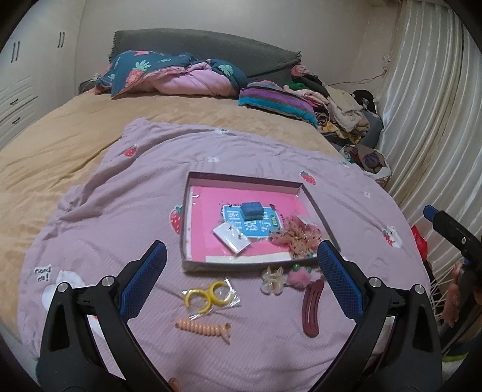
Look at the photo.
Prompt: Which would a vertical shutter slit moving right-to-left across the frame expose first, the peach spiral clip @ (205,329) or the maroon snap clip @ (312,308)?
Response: the maroon snap clip

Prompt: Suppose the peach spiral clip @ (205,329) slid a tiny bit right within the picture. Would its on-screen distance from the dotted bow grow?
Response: no

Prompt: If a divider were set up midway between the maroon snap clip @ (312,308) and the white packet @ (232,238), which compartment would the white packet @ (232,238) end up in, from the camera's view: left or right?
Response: left

